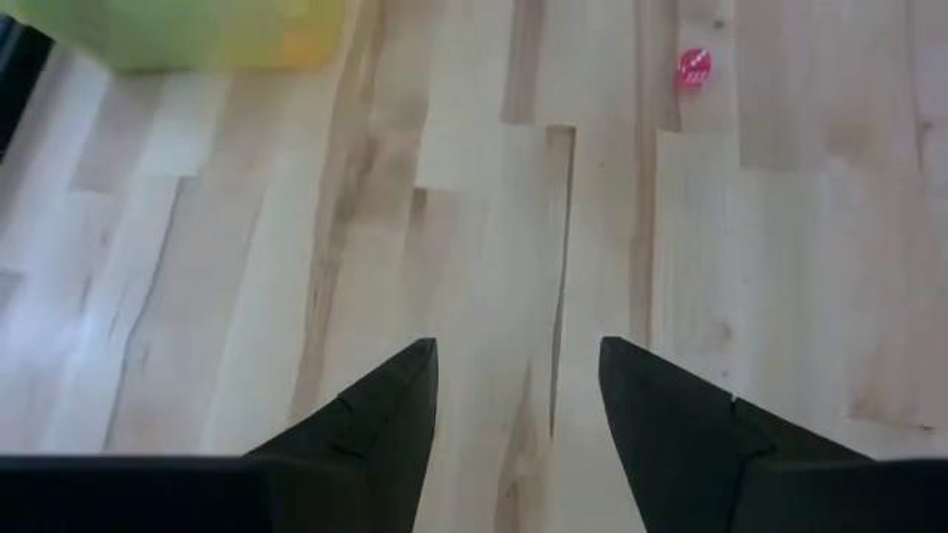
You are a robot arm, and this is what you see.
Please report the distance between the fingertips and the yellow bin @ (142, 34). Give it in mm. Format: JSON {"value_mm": 305}
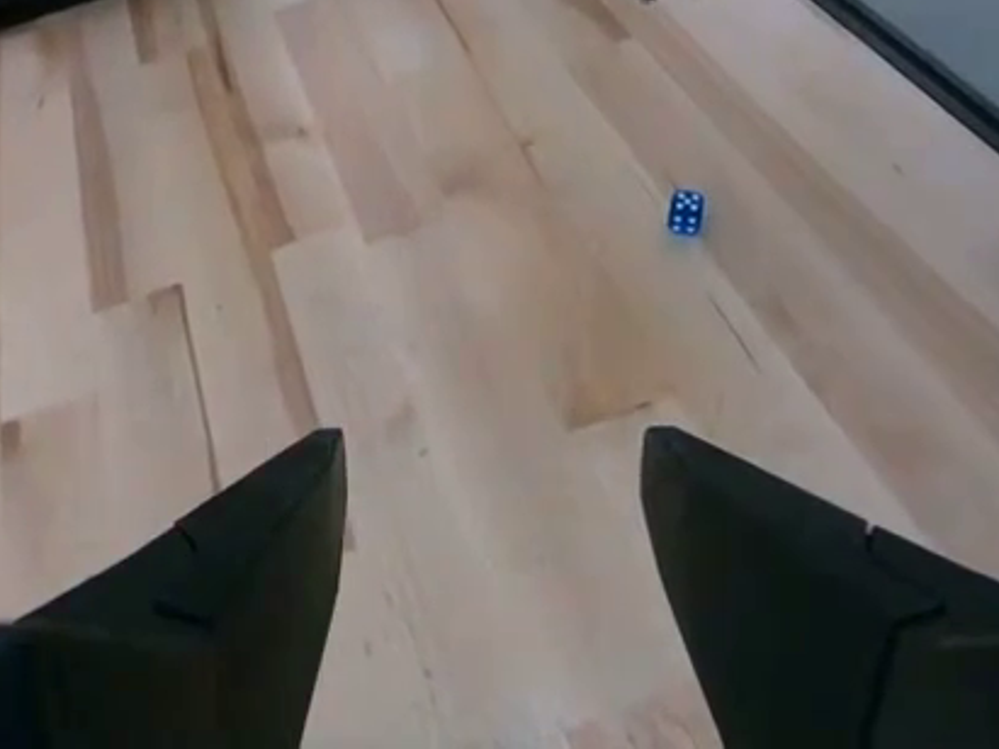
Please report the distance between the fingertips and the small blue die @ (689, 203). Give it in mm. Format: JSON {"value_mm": 258}
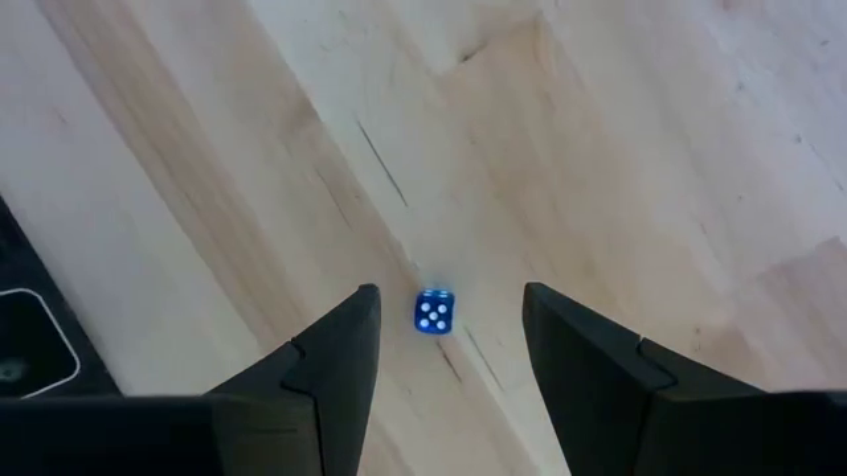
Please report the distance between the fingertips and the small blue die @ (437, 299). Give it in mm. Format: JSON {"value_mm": 47}
